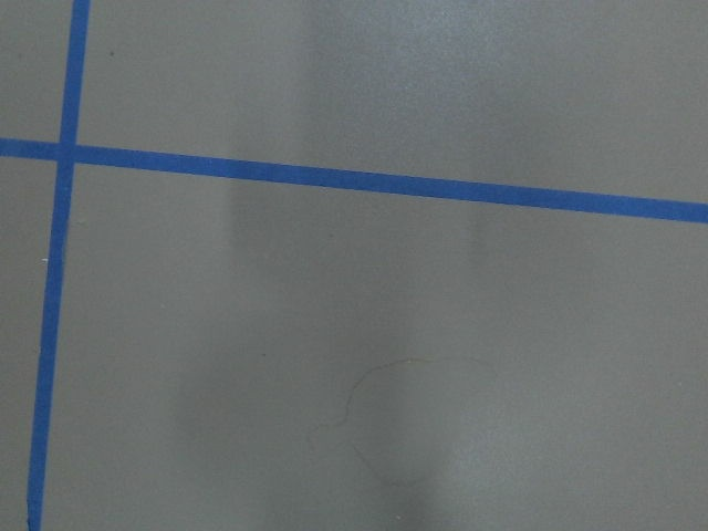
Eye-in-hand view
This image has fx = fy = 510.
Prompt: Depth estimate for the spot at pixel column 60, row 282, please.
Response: 11.4 in or so.

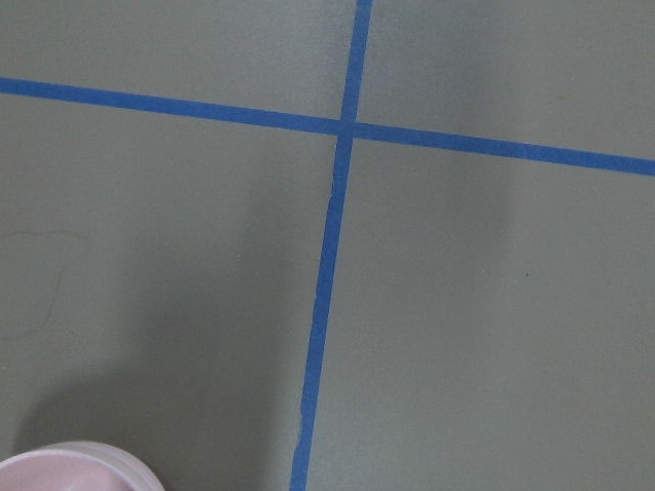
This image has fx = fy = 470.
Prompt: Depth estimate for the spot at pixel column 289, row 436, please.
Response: 11.8 in or so.

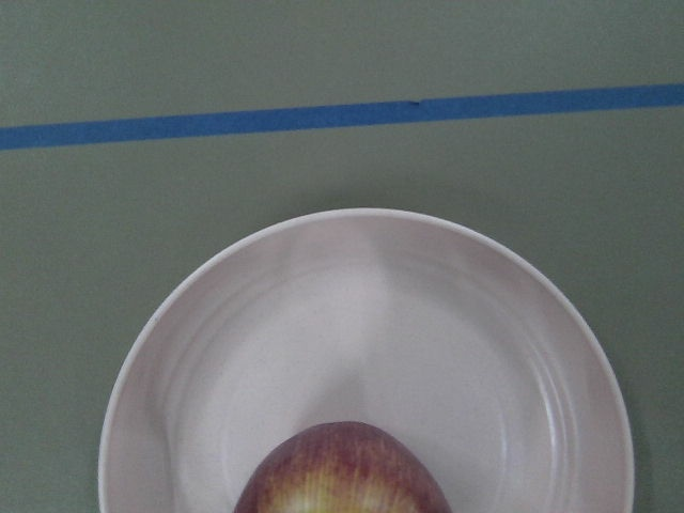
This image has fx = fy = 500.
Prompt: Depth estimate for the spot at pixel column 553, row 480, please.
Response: 7.8 in or so.

